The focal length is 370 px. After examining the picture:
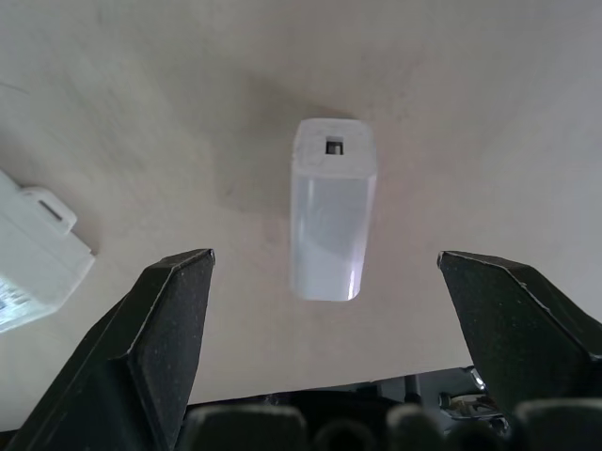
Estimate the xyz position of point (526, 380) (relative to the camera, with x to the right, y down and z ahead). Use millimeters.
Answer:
(43, 29, 69)

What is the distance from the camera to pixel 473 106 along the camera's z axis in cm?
11.3

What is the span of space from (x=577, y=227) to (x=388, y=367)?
132 mm

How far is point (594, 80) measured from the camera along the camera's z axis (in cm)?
10.7

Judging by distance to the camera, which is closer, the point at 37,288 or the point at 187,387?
the point at 187,387

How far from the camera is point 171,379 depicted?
0.230ft

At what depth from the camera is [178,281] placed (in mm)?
75

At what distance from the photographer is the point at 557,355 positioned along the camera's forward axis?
62 millimetres

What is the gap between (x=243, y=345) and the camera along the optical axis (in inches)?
8.44

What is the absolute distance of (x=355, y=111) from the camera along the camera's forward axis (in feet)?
0.376

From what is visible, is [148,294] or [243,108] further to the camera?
[243,108]

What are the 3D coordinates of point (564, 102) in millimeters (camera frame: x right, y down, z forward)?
(81, -37, 111)

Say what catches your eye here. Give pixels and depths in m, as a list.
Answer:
- white charger (331, 209): 0.097 m

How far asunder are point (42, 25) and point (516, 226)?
17.1 cm

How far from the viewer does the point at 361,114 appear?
0.378ft

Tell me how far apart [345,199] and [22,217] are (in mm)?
119

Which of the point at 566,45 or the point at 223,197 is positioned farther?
the point at 223,197

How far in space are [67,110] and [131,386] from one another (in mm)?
99
